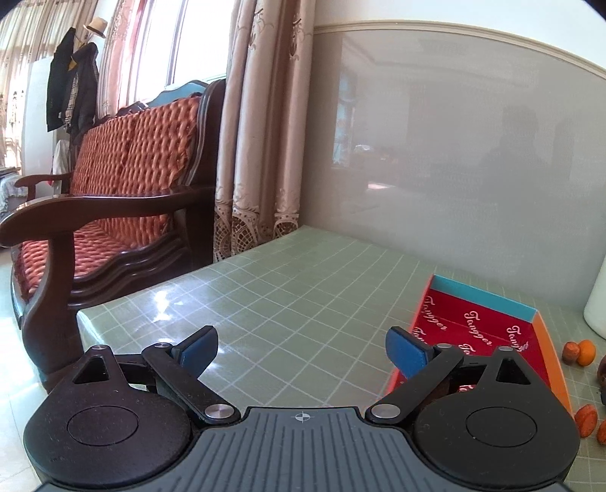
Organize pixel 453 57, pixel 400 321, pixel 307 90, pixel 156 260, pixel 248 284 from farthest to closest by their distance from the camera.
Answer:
pixel 156 260, pixel 307 90, pixel 453 57, pixel 248 284, pixel 400 321

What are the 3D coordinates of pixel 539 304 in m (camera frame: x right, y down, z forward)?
(0.465, 0.086, 0.404)

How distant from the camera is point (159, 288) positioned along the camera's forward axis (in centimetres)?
33.8

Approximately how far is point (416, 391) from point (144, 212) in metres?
0.642

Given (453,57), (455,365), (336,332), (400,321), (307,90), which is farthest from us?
(307,90)

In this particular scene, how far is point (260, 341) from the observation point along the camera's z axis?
0.917 feet

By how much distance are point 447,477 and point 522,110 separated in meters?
0.648

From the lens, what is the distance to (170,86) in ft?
2.841

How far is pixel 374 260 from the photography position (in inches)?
20.61

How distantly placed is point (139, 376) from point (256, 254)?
1.344ft

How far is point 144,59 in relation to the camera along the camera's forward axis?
3.927ft

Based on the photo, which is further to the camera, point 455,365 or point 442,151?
point 442,151

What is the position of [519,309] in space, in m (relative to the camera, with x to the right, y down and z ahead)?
(0.283, 0.063, 0.287)

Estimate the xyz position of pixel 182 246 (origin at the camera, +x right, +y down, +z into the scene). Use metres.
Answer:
(-0.334, -0.042, 0.739)

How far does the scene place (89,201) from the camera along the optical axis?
0.430 metres

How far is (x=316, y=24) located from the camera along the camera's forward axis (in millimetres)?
563

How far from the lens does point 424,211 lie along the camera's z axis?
56.8 cm

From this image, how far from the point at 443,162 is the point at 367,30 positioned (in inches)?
15.00

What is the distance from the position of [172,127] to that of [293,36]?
455 millimetres

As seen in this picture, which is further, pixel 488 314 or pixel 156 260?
pixel 156 260

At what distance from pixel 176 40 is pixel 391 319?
1551mm

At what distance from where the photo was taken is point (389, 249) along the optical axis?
0.586m

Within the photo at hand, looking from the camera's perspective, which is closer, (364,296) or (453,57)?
(364,296)
